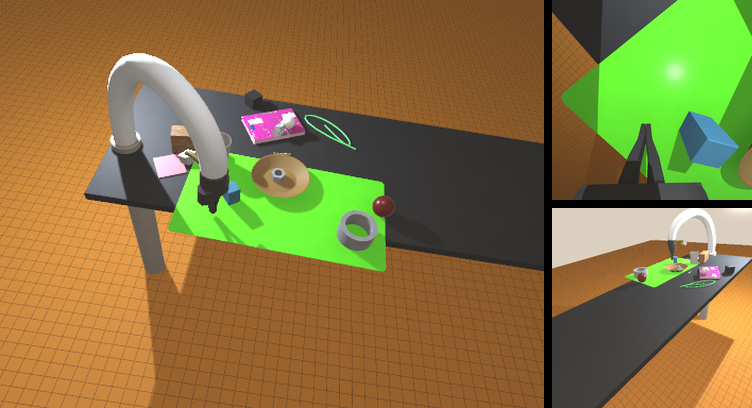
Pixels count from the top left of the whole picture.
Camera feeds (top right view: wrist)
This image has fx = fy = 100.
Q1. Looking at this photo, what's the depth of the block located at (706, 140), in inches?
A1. 4

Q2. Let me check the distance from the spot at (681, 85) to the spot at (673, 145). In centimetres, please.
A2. 11

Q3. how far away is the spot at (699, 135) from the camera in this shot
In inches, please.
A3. 4

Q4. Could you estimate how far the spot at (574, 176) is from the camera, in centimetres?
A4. 149

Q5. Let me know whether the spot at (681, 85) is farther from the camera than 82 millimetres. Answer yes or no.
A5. yes

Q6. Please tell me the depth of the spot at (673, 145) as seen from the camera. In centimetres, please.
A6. 17

